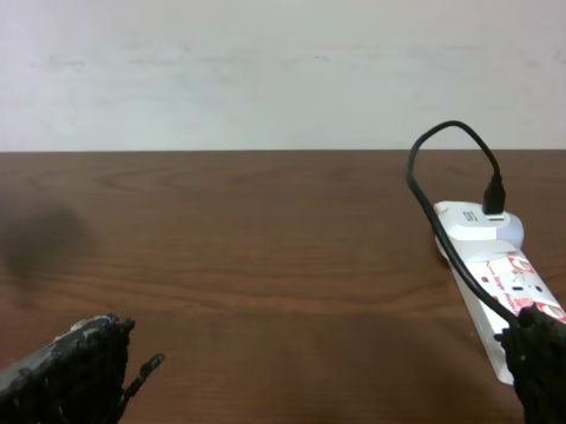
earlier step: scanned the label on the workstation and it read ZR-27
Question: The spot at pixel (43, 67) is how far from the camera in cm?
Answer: 59.6 cm

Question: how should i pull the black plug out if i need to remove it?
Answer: grip the plug itself and pull it straight out rather than tugging on the cord.

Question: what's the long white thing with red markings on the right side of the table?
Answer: a power strip

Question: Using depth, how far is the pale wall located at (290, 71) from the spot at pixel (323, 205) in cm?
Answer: 22.1 cm

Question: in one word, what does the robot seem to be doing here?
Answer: plugging

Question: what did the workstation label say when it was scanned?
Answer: it read ZR-27

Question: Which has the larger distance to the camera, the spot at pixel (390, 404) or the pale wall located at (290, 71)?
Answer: The pale wall located at (290, 71)

